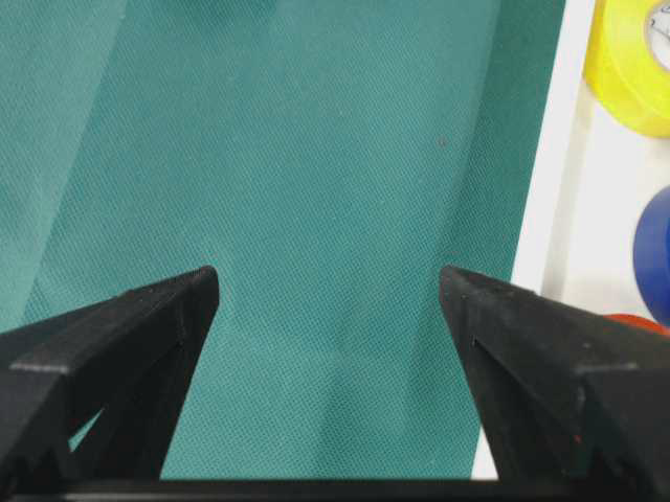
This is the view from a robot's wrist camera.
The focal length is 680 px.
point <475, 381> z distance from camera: 5 inches.
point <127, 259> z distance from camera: 9 inches.
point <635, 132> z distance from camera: 12 inches.
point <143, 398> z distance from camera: 5 inches.
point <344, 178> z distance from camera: 10 inches.
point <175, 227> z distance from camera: 10 inches.
